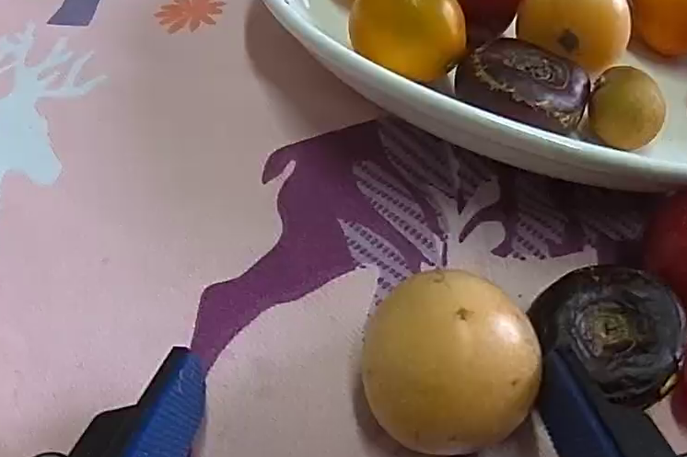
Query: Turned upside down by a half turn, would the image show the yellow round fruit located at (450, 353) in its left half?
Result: yes
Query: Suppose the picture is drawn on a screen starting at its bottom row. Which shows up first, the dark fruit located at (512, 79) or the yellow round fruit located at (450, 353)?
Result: the yellow round fruit
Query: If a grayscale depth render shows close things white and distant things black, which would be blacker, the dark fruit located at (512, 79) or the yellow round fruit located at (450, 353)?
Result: the dark fruit
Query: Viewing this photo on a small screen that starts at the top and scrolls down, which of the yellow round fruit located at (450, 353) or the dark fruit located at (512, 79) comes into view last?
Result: the yellow round fruit
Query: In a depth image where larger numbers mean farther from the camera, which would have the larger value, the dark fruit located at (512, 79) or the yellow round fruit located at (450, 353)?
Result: the dark fruit
